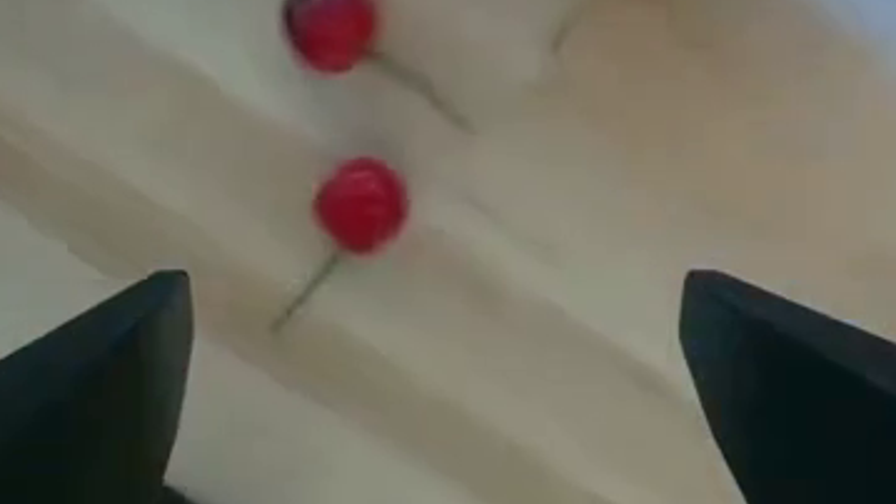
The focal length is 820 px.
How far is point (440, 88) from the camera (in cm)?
20.3
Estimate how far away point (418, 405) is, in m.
0.238
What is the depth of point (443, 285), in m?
0.223
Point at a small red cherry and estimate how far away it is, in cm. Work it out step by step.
Position in the image: (363, 198)
Endpoints: (332, 236), (395, 172)
Size in the image = √((395 - 332)² + (236 - 172)²) = 90 px
Actual size ≈ 2.3 cm
Depth = focal length · actual size / size in the image = 820 · 2.3 / 90 = 21.0 cm
